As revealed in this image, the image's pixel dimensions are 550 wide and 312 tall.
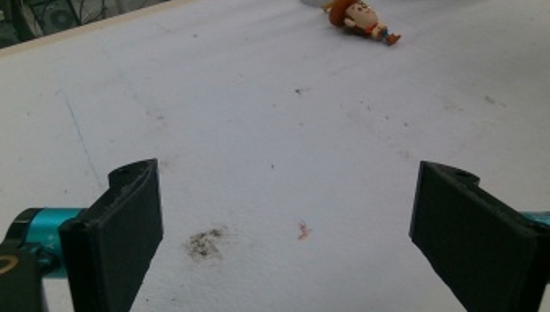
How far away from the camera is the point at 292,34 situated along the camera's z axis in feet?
1.297

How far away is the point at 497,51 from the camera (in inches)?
14.10

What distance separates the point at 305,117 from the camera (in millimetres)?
281

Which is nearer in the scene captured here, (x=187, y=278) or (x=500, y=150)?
(x=187, y=278)

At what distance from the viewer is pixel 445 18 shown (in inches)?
16.33

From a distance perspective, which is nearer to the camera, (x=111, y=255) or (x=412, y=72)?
(x=111, y=255)

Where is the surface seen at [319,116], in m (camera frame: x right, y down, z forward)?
(0.035, -0.031, 0.282)

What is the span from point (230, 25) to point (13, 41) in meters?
1.176

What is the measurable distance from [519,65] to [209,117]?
11.16 inches

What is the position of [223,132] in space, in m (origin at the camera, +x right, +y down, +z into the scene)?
(-0.040, -0.018, 0.269)

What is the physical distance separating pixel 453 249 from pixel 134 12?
0.496m

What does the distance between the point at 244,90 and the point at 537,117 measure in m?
0.227

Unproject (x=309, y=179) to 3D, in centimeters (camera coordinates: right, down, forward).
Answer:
(2.2, 1.5, 23.0)

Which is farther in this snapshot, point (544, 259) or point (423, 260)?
point (423, 260)

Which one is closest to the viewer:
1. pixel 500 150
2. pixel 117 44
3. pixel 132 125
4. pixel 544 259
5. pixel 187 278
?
pixel 544 259

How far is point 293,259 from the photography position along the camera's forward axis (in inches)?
7.35

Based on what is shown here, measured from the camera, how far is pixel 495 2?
1.457ft

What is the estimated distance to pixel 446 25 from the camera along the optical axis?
1.327ft

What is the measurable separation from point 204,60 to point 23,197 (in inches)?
8.11

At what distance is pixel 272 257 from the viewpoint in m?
0.187

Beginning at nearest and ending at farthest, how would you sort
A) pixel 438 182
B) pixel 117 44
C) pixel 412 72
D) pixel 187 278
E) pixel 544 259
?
1. pixel 544 259
2. pixel 438 182
3. pixel 187 278
4. pixel 412 72
5. pixel 117 44

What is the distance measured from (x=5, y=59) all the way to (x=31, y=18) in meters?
1.337

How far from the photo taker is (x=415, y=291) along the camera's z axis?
173 millimetres
